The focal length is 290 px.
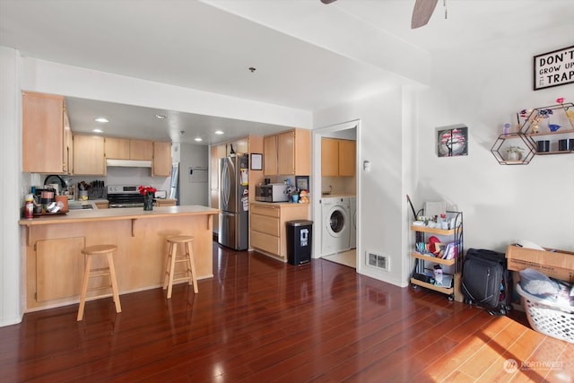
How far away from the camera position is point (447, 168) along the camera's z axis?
3.29 meters

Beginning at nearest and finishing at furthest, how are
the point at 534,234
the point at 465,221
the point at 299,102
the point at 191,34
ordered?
1. the point at 191,34
2. the point at 534,234
3. the point at 465,221
4. the point at 299,102

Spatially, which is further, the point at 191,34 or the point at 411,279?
the point at 411,279

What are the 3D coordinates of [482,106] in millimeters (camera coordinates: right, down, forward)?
(2028, -882, 2969)

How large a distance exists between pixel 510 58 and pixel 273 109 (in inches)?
111

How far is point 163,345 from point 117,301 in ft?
2.80

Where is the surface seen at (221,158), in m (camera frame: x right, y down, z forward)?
(-1.28, -0.65, 5.63)

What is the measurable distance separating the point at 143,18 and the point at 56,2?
49cm

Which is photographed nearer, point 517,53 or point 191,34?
point 191,34

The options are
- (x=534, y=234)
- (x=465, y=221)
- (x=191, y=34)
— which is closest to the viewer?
(x=191, y=34)

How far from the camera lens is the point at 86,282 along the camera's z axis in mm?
2578

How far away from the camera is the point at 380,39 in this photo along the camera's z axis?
277cm

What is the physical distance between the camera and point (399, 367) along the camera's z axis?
1.91 meters

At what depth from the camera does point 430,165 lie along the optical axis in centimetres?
346

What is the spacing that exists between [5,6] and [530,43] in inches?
165

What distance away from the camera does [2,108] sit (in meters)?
2.40

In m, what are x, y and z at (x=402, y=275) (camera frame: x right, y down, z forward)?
(1.36, 0.99, 3.38)

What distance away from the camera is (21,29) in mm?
2143

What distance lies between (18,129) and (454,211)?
4.37 m

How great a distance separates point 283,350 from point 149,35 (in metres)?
2.59

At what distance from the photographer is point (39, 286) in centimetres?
275

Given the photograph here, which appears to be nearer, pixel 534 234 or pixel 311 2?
pixel 311 2

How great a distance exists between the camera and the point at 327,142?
489 cm
